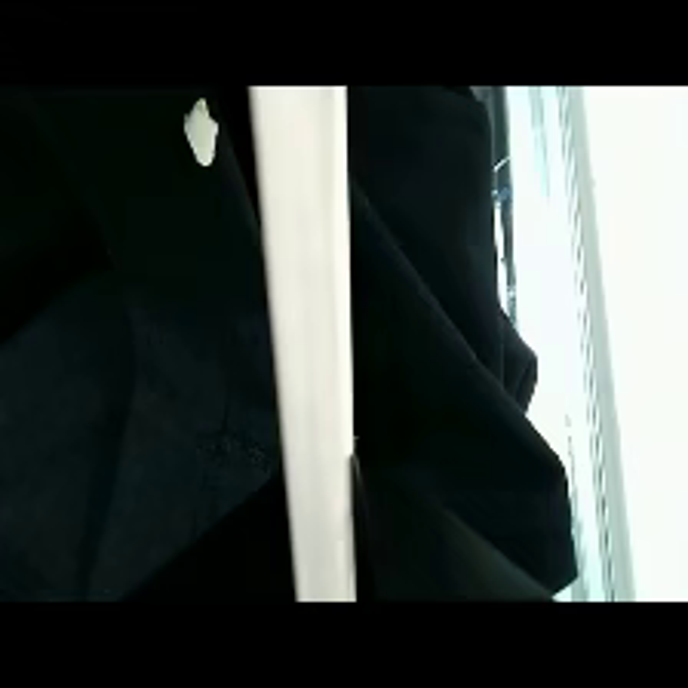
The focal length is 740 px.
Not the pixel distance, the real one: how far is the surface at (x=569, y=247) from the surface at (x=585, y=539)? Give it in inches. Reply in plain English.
approx 5.8 inches
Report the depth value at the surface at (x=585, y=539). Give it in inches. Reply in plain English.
About 13.9 inches from the camera.
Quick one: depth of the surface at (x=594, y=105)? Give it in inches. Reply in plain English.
Approximately 16.0 inches.
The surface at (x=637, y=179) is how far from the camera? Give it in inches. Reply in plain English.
That's 15.9 inches.
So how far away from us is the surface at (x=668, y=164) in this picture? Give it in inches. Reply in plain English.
Somewhere near 16.1 inches.
